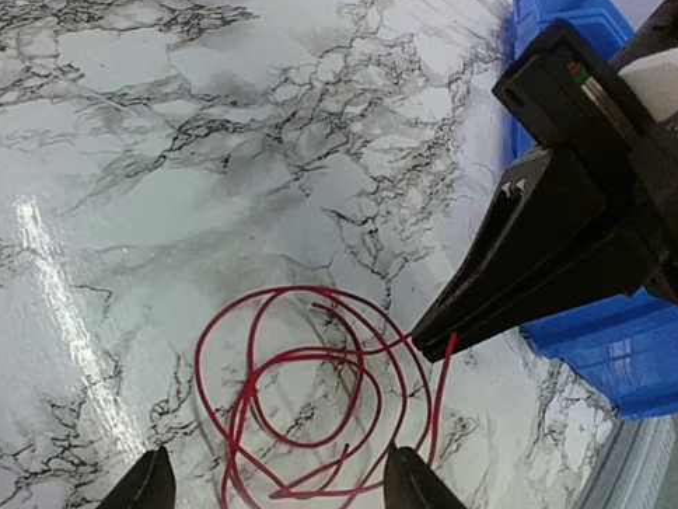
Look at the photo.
fingertips to the compartmented blue plastic bin at (x=645, y=349) along approach axis = 0.116 m
left or right the compartmented blue plastic bin at (x=645, y=349) = Right
